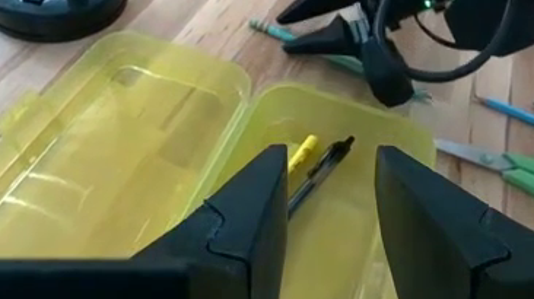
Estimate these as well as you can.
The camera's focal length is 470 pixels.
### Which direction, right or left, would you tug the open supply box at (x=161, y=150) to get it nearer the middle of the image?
right

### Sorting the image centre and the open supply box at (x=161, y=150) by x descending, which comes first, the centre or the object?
the centre

